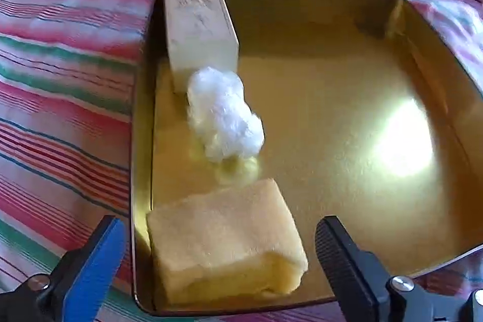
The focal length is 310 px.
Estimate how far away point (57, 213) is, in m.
0.191
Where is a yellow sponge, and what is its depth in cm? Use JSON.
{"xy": [226, 255], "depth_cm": 13.1}
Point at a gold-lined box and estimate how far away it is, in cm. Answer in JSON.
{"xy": [476, 105], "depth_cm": 20.0}
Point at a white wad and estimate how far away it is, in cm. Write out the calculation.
Pixel: (224, 116)
Opposite edges: (193, 132), (248, 105)
Apparent size = sqrt((248 - 193)^2 + (132 - 105)^2) = 61 px
Physical size: about 4.0 cm
Distance = focal length * physical size / apparent size = 310 * 4.0 / 61 = 20.3 cm
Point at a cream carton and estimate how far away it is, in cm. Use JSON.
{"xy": [199, 30], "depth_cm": 22.6}
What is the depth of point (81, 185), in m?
0.204
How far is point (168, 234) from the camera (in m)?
0.137
